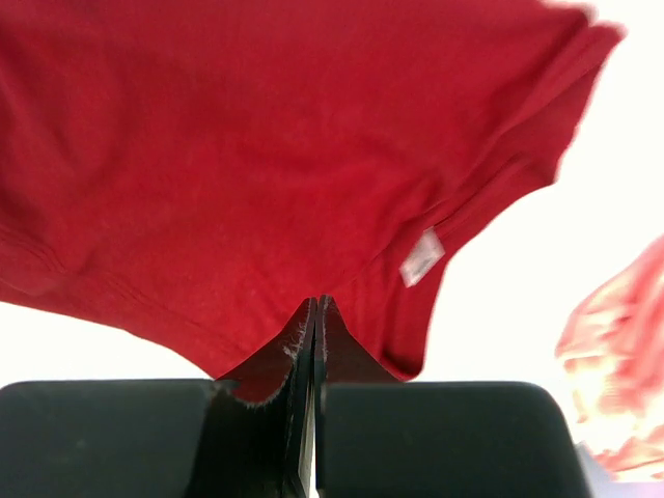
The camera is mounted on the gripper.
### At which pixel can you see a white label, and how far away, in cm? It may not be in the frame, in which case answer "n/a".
[420, 256], 24 centimetres

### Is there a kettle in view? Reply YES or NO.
NO

